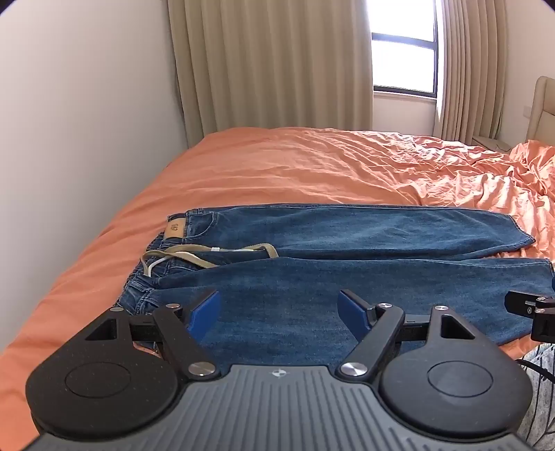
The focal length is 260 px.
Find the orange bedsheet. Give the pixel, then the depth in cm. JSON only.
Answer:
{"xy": [295, 163], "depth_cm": 82.0}

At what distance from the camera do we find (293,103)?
158.1 cm

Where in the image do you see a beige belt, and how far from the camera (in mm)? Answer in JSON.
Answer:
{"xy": [192, 258], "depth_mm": 428}

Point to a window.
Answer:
[404,52]

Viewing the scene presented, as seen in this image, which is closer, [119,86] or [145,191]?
[145,191]

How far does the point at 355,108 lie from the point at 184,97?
47.17 inches

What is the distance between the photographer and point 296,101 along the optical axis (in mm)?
1562

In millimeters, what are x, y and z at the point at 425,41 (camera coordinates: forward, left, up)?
(1366, -1111, 1444)

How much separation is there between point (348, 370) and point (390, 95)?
2.008 meters

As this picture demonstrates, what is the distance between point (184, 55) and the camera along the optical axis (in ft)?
4.676

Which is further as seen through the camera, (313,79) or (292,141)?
(313,79)

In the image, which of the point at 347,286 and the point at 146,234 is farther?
the point at 146,234

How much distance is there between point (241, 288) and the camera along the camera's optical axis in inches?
15.43

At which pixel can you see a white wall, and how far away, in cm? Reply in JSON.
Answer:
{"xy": [87, 121], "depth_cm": 82.4}

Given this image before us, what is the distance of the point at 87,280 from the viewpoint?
38.4 centimetres

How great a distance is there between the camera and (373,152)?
927mm

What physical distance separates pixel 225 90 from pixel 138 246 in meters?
1.468

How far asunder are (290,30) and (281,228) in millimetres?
1478

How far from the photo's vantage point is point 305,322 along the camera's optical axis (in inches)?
14.04

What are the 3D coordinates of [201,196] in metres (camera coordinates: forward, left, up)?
(0.644, 0.203, 0.085)

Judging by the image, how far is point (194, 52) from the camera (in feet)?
4.630
